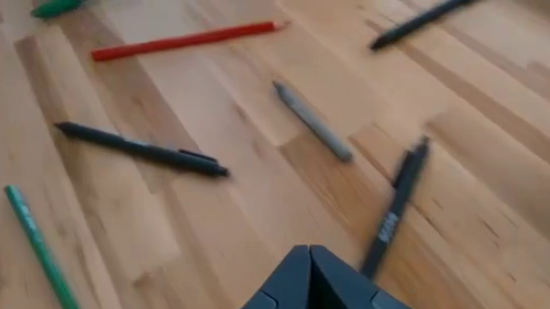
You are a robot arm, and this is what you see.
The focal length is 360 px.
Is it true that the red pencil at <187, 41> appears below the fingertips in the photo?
No.

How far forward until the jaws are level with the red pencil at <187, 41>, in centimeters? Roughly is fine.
The red pencil at <187, 41>: 24 cm.

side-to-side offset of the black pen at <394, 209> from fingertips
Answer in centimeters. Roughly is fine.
About 6 cm to the right, I think.

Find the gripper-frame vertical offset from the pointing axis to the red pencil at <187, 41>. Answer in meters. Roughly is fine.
Go 0.08 m up.

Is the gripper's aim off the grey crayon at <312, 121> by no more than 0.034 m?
Yes.

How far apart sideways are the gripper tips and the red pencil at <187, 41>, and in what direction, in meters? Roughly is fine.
0.09 m to the left, more or less.

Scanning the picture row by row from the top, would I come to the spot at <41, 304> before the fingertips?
No.

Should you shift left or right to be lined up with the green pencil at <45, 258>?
Looks like left.

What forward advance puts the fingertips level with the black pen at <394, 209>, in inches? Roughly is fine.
4 in or so.

